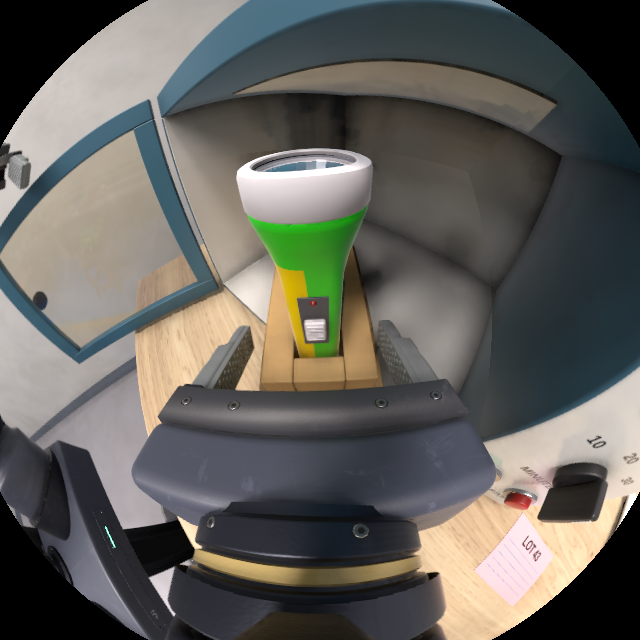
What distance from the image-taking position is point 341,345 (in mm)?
167

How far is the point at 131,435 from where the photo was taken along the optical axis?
0.875 meters

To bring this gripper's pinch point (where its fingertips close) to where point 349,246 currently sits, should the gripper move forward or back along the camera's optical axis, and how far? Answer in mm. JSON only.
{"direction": "back", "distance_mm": 80}

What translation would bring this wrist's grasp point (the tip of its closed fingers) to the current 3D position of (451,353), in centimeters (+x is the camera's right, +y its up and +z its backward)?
(13.4, -2.2, -2.4)

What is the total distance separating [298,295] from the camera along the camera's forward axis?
100 mm

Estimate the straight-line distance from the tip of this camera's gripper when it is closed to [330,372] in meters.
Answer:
0.033

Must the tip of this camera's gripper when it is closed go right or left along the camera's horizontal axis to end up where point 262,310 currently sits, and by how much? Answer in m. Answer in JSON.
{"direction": "left", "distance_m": 0.057}

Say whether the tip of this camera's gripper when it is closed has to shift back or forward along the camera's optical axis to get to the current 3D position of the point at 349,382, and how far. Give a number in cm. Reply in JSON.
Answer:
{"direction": "back", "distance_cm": 2.1}

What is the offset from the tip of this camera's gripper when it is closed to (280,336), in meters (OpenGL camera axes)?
(-0.025, -0.001, 0.003)

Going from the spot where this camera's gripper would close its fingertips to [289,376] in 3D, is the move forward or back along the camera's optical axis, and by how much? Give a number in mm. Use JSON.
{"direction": "back", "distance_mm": 21}

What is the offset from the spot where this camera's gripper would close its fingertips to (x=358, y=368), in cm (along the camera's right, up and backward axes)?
(3.0, -2.2, 2.0)

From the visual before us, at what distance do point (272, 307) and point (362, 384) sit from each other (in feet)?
0.308

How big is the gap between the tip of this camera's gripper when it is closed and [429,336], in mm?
120

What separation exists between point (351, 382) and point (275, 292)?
0.329 ft

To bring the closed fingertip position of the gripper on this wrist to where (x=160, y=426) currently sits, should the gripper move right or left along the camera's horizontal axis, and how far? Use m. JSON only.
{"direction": "left", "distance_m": 0.050}

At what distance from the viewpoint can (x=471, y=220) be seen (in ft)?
0.687

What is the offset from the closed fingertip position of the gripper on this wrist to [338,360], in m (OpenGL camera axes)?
(0.017, -0.017, 0.016)

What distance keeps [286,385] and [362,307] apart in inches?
3.34

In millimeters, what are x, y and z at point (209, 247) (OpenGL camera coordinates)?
(-123, 80, -213)

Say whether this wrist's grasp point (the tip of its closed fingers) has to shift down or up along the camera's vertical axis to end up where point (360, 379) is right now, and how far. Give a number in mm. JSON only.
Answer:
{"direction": "down", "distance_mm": 28}
